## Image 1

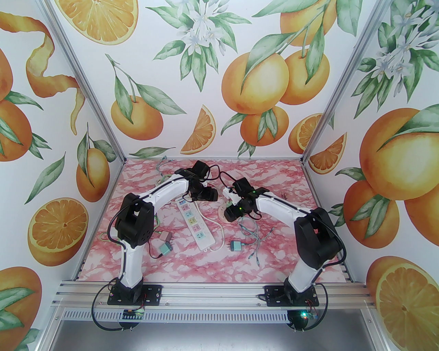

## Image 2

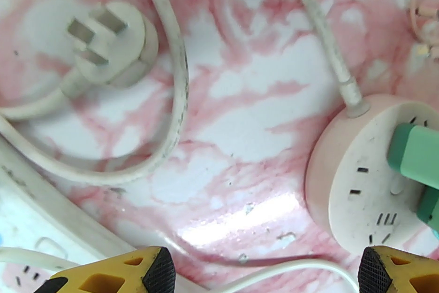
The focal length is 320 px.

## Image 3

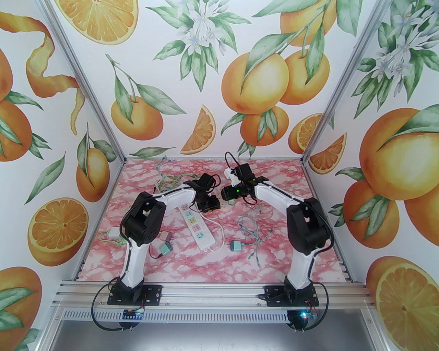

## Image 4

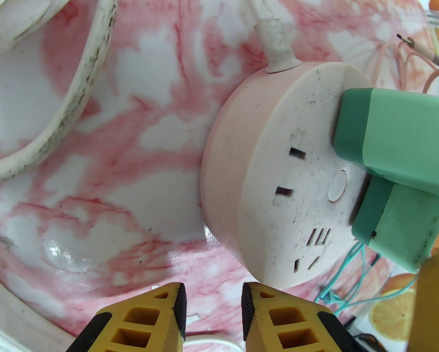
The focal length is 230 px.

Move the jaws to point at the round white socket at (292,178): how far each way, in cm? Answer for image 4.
3.0 cm right, then 5.0 cm up

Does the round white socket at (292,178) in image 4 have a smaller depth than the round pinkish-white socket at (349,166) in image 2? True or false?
True

